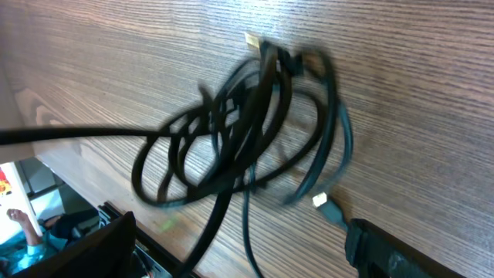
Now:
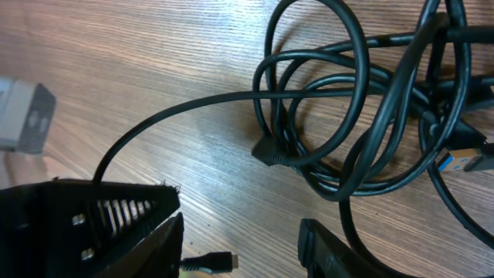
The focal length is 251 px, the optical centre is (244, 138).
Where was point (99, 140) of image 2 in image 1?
[90, 100]
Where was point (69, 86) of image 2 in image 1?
[62, 52]
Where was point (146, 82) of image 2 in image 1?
[118, 42]
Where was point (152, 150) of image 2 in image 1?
[128, 104]
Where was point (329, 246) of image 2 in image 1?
on the gripper
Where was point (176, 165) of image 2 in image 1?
[146, 116]
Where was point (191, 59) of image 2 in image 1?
[148, 19]
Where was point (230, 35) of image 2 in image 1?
out of view
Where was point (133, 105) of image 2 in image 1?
[111, 64]
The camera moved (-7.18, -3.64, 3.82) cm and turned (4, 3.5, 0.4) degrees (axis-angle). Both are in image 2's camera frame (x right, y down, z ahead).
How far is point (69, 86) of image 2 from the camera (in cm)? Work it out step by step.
Match in image 1: (62, 52)
Lens distortion: small
Without the rotation = (62, 52) rotated by (-4, -3.5, -0.4) degrees = (41, 69)
Disparity in x = 41 - 69 = -28 px
Pixels from centre = 41 - 244 = -203 px
Depth = (focal length * move right - pixels from centre * move ahead) / disparity = (251 * (-7.18) - (-203) * 3.82) / (-28) = (-1802.18 - (-775.46)) / (-28) = -1026.72 / (-28) = 36.7 cm
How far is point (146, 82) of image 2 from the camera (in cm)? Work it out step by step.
Match in image 1: (118, 42)
Lens distortion: small
Without the rotation = (118, 42) rotated by (-4, -3.5, -0.4) degrees = (101, 60)
Disparity in x = 101 - 146 = -45 px
Pixels from centre = 101 - 244 = -143 px
Depth = (focal length * move right - pixels from centre * move ahead) / disparity = (251 * (-7.18) - (-143) * 3.82) / (-45) = (-1802.18 - (-546.26)) / (-45) = -1255.92 / (-45) = 27.9 cm
